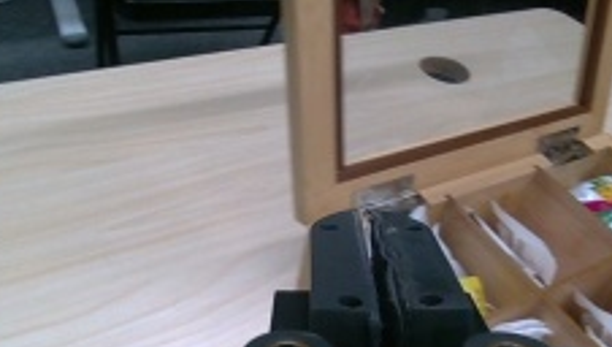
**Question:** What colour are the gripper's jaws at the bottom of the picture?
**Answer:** Black

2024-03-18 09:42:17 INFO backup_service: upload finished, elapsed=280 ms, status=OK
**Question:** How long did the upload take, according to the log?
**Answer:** 280 ms

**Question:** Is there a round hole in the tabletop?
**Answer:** Yes, a round hole can be seen in the table, through the frame of the open lid.

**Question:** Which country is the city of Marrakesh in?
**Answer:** Morocco

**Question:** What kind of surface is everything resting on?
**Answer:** It is a pale tabletop with a light wood-grain look.

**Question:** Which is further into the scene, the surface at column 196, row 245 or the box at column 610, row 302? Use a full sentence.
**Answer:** From the camera's viewpoint, the farther of the surface at column 196, row 245 and the box at column 610, row 302 is the surface at column 196, row 245.

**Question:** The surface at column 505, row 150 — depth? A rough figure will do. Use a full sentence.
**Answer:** From the lens, the surface at column 505, row 150 is about 34cm away.

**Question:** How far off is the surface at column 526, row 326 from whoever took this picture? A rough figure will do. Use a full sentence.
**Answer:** Seen from the camera, the surface at column 526, row 326 lies at a depth of 26cm.

